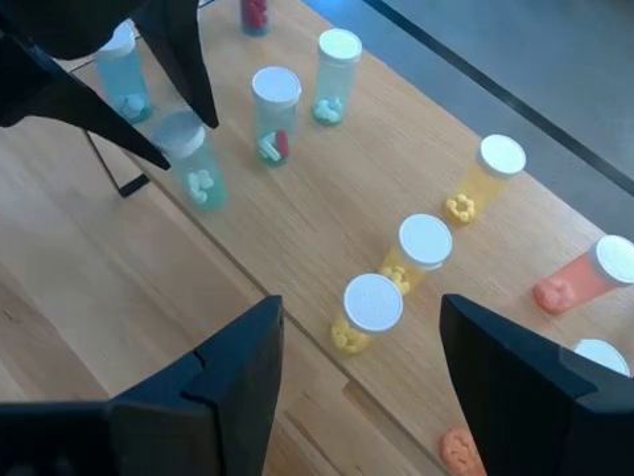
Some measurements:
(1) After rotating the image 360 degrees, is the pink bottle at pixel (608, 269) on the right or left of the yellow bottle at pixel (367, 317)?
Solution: right
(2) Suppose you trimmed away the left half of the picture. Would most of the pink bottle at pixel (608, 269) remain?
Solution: yes
